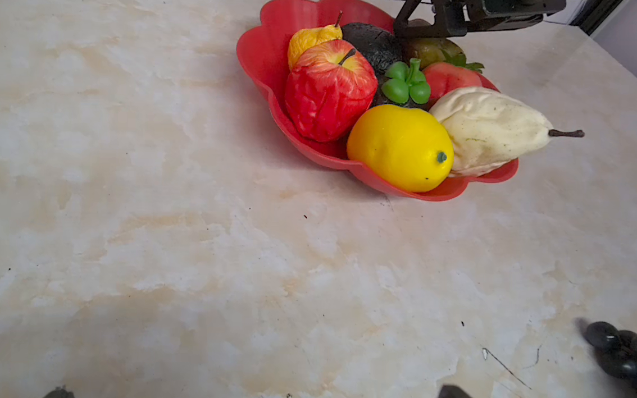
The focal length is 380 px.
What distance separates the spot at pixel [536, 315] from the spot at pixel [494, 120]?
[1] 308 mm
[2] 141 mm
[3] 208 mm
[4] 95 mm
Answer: [2]
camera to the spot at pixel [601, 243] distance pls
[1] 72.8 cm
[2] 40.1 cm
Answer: [2]
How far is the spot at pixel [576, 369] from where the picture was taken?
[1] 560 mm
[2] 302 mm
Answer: [2]
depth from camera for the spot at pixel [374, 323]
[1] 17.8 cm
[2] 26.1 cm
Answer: [2]
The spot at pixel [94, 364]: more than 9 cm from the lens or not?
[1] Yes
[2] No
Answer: [1]
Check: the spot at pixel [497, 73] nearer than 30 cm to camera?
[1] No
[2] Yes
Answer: [1]
